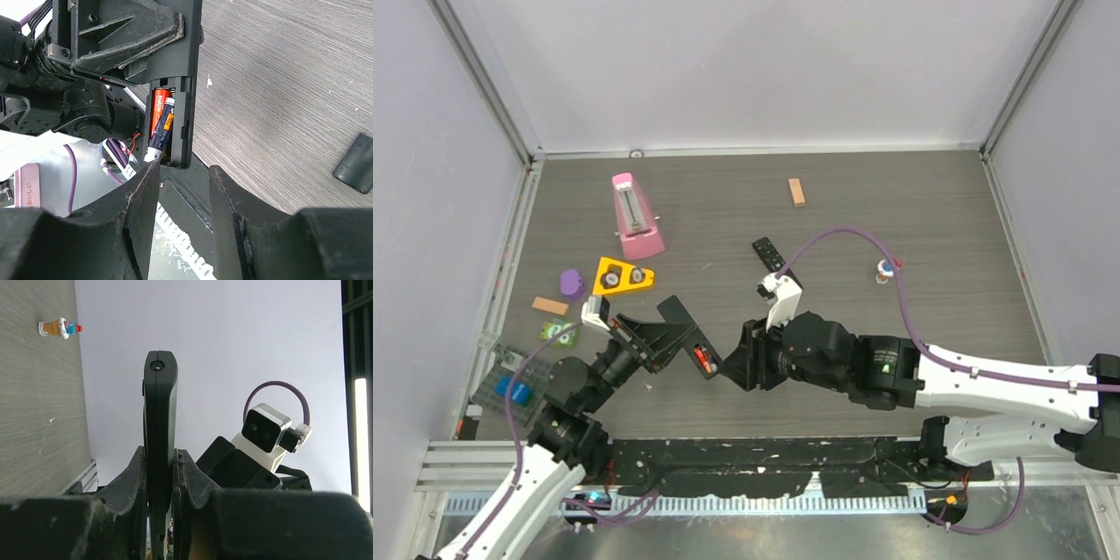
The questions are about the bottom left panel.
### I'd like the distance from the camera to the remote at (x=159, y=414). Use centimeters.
Approximately 9.6 cm.

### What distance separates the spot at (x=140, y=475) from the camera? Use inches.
Approximately 3.8 in.

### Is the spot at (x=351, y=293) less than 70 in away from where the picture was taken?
No.

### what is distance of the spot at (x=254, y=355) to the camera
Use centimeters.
Roughly 88.8 cm.

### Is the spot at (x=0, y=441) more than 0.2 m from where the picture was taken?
Yes.

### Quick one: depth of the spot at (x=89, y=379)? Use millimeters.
805 mm, roughly.

